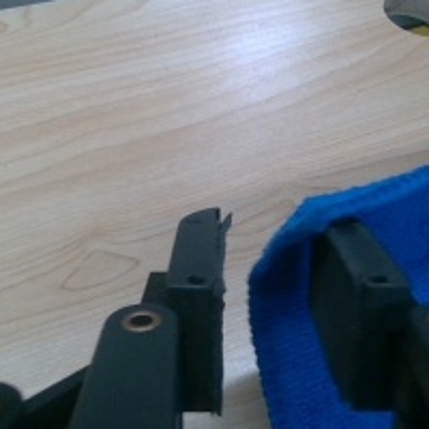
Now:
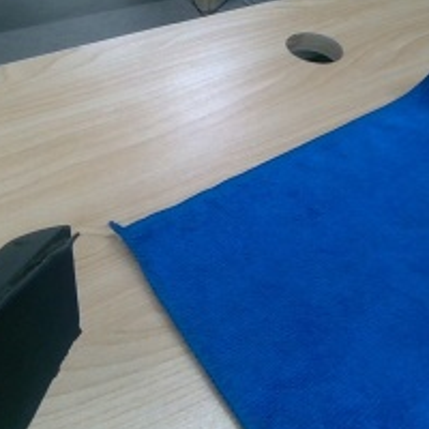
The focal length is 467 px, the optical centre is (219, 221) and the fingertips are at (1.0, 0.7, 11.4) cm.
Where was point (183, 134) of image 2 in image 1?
[241, 120]
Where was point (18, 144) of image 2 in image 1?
[31, 115]
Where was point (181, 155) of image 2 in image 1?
[235, 150]
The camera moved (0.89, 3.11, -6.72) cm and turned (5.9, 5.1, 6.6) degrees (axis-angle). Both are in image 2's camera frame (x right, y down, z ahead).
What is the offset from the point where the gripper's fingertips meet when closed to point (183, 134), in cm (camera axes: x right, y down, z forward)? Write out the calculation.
Match in image 1: (241, 120)
Lens distortion: small
Without the rotation = (241, 120) rotated by (-5.9, -5.1, -6.6) degrees = (191, 170)
Disparity in y = 170 − 134 = 36 px
Pixels from centre = 170 − 221 = -51 px
Depth = (focal length × move down − pixels from centre × move ahead) / disparity = (467 × 3.11 − (-51) × (-6.72)) / 36 = (1452.37 − 342.72) / 36 = 1109.65 / 36 = 30.8 cm
Right of the camera = (x − centre x) × depth / focal length = (183 − 219) × 30.8 / 467 = -2.4 cm
Down from the camera = (y − centre y) × depth / focal length = (134 − 221) × 30.8 / 467 = -5.7 cm
Offset = (right, down, depth) − fingertips = (-2.4, -5.7, 30.8) − (1.0, 0.7, 11.4) = (-3.4, -6.4, 19.4) cm
Between the fingers? no
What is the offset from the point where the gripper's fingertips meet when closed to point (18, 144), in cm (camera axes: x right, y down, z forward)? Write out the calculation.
Match in image 1: (31, 115)
Lens distortion: small
Without the rotation = (31, 115) rotated by (-5.9, -5.1, -6.6) degrees = (-24, 186)
Disparity in x = -24 − 18 = -42 px
Pixels from centre = -24 − 219 = -243 px
Depth = (focal length × move right − pixels from centre × move ahead) / disparity = (467 × 0.89 − (-243) × (-6.72)) / (-42) = (415.63 − 1632.96) / (-42) = -1217.33 / (-42) = 29.0 cm
Right of the camera = (x − centre x) × depth / focal length = (18 − 219) × 29.0 / 467 = -12.5 cm
Down from the camera = (y − centre y) × depth / focal length = (144 − 221) × 29.0 / 467 = -4.8 cm
Offset = (right, down, depth) − fingertips = (-12.5, -4.8, 29.0) − (1.0, 0.7, 11.4) = (-13.5, -5.5, 17.6) cm
Between the fingers? no
